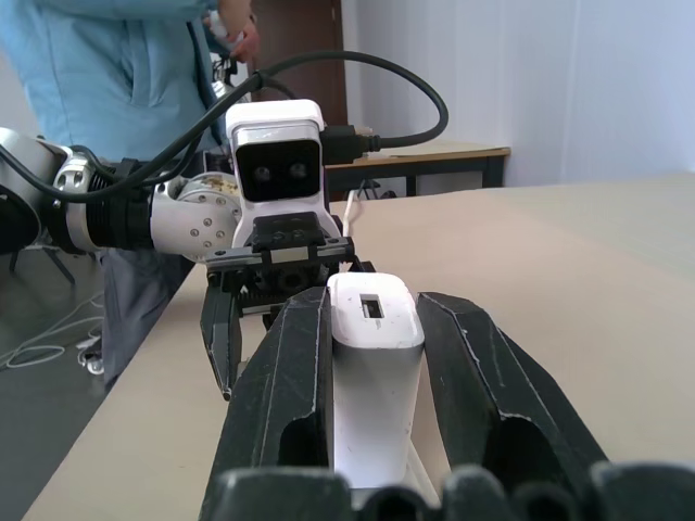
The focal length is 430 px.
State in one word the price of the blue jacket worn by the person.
Unknown
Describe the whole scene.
In the foreground, two black gripper fingers hold a white block-like device with a port in its end, above a beige tabletop. Across from it is another robot arm with a black gripper, a white camera module and a looping black cable. A person in a light blue jacket stands behind the table, and another table sits near a pale wall in the background.
Hey, which is nearer the camera, pixel column 174, row 457 or pixel column 497, row 341?
pixel column 497, row 341
For this image, determine the depth of the white charger at column 374, row 369. Use millimeters.
about 95 mm
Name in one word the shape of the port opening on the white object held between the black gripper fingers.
Rectangular
So how far away from us is pixel column 123, row 263 in this picture in millimeters?
about 843 mm
